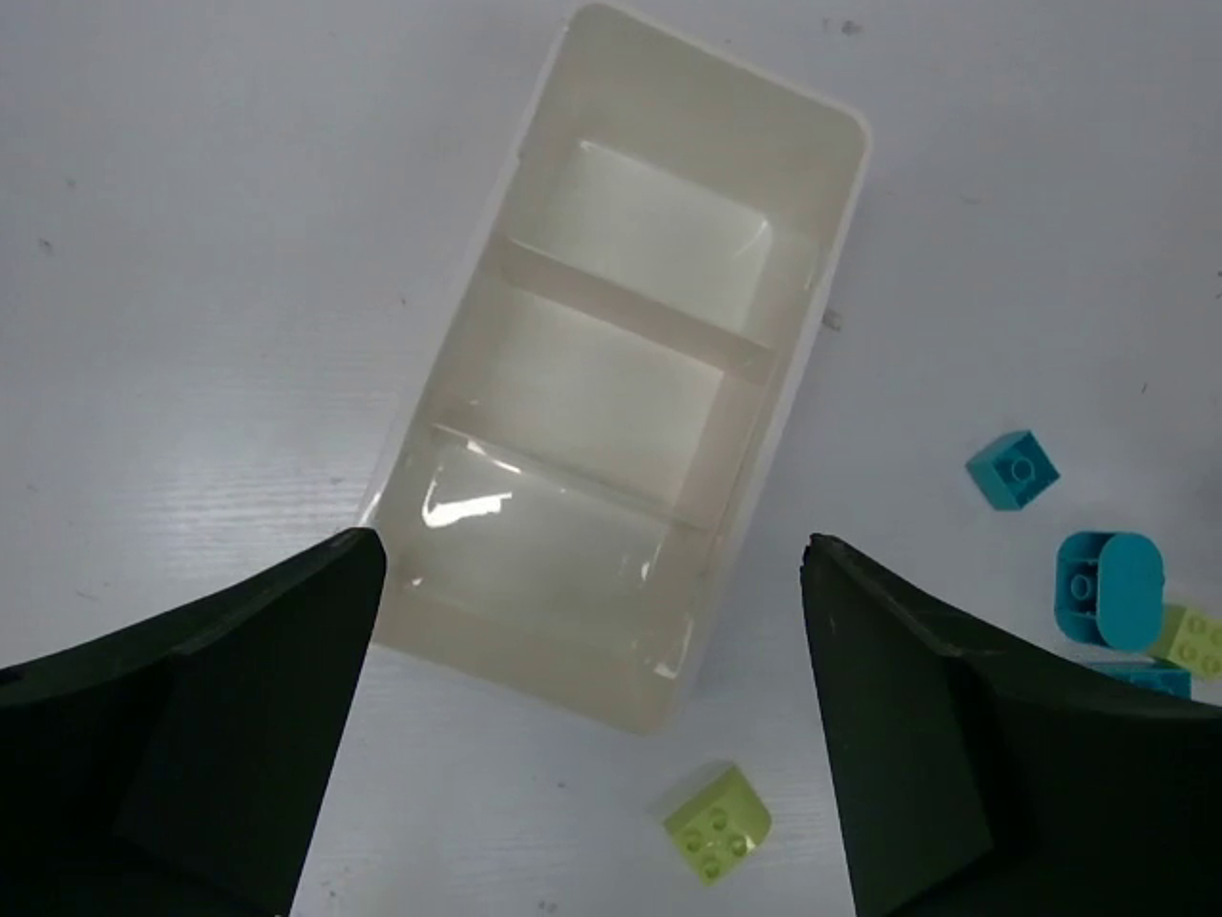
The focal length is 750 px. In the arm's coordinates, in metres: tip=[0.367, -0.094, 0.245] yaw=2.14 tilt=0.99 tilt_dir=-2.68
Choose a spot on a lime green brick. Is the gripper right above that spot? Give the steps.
Lime green brick: pixel (722, 822)
Spot straight below the gripper: (528, 545)
Gap right in the image: about 0.095 m
Gap up in the image: about -0.134 m
Image right, in the arm's axes = (cos(yaw), sin(yaw)) = (cos(2.14), sin(2.14)) = (-0.539, 0.842)
Image up, in the arm's axes = (-sin(yaw), cos(yaw)) = (-0.842, -0.539)
Move = gap right * image right + gap up * image up = 0.095 * (-0.539, 0.842) + (-0.134) * (-0.842, -0.539) = (0.062, 0.152) m
New position = tip + move = (0.367, -0.094) + (0.062, 0.152) = (0.429, 0.058) m
Length of the move = sqrt(0.062^2 + 0.152^2) = 0.164 m
Lined up (within 0.02 m)? 0.164 >= 0.02, so no
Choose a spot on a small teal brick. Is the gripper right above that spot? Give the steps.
Small teal brick: pixel (1012, 469)
Spot straight below the gripper: (528, 545)
Gap right in the image: about 0.254 m
Gap up in the image: about 0.041 m
Image right, in the arm's axes = (cos(yaw), sin(yaw)) = (cos(2.14), sin(2.14)) = (-0.539, 0.842)
Image up, in the arm's axes = (-sin(yaw), cos(yaw)) = (-0.842, -0.539)
Move = gap right * image right + gap up * image up = 0.254 * (-0.539, 0.842) + 0.041 * (-0.842, -0.539) = (-0.171, 0.192) m
New position = tip + move = (0.367, -0.094) + (-0.171, 0.192) = (0.196, 0.098) m
Length of the move = sqrt((-0.171)^2 + 0.192^2) = 0.257 m
Lined up (within 0.02 m)? 0.257 >= 0.02, so no
